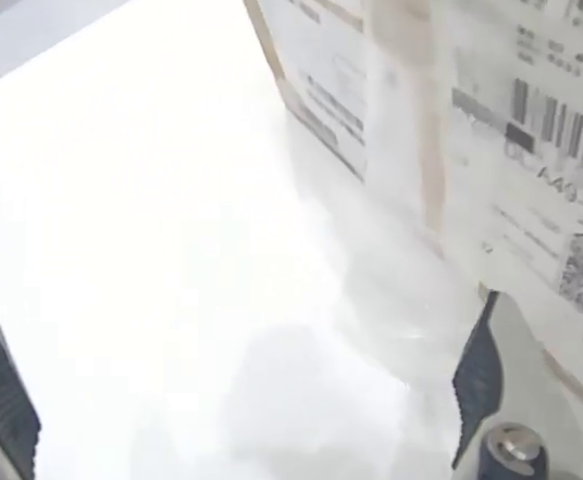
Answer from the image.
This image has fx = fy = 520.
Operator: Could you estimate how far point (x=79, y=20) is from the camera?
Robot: About 66.4 inches
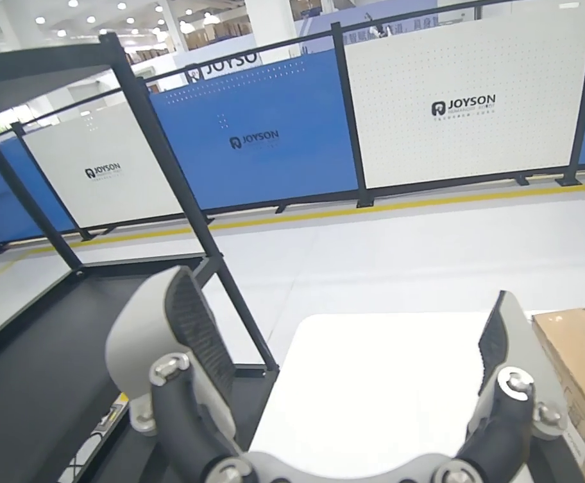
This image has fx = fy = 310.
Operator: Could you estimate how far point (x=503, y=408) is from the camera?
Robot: About 2.6 inches
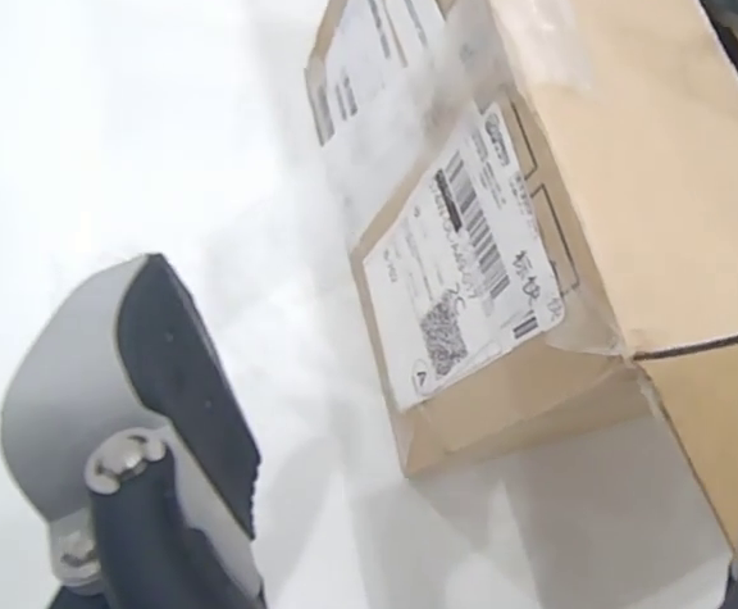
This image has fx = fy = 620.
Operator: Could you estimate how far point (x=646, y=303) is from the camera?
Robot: About 6.1 inches
